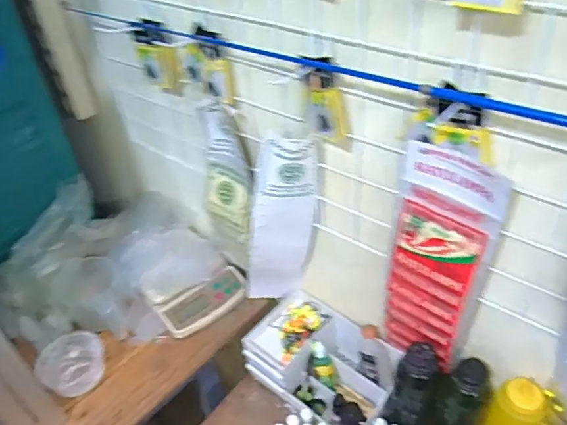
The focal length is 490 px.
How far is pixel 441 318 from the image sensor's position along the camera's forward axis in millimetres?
633

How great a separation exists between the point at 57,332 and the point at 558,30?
83.1cm

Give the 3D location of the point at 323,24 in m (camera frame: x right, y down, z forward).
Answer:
(0.044, -0.207, 0.536)

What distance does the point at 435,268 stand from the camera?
0.58m

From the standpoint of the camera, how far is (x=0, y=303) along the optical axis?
844mm

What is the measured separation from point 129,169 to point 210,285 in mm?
347

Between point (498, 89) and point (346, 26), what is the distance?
17.2 centimetres

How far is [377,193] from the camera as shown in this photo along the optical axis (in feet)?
2.02

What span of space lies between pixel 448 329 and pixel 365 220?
18.1 cm

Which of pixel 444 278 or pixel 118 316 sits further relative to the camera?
pixel 118 316

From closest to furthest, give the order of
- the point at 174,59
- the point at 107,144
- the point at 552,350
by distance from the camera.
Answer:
1. the point at 552,350
2. the point at 174,59
3. the point at 107,144

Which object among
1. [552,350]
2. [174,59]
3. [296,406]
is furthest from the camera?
[296,406]

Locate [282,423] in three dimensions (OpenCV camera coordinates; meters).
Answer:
(-0.002, 0.324, 0.751)

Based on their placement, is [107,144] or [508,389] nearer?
[508,389]

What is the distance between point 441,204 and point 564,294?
0.16 meters

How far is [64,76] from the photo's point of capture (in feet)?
2.88

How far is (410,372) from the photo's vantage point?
67.1cm

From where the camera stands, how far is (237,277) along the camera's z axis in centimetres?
87.8

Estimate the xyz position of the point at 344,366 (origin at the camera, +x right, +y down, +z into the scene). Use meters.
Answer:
(0.104, 0.261, 0.832)

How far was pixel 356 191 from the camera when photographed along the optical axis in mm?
636

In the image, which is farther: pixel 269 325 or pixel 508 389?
pixel 269 325

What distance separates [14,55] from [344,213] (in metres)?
0.61

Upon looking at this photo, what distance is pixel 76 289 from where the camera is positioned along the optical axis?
86.5 cm
